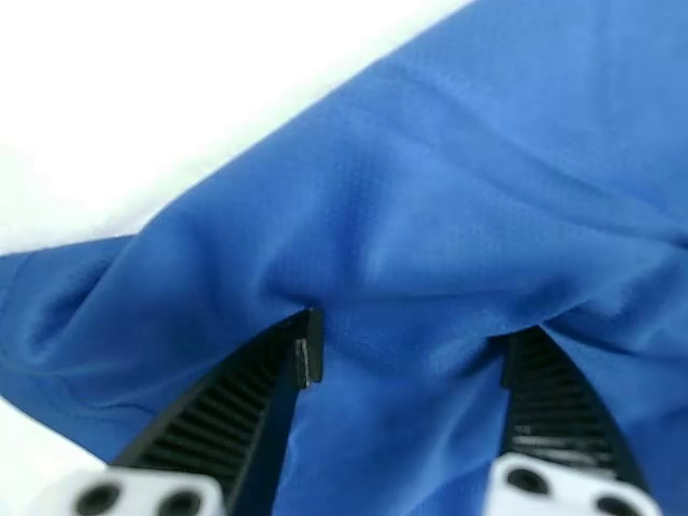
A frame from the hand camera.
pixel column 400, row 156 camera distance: 95 mm
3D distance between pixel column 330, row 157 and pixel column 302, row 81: 16 mm
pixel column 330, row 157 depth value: 95 mm
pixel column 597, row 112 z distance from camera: 91 mm
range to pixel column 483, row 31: 87 mm
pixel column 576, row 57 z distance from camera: 89 mm
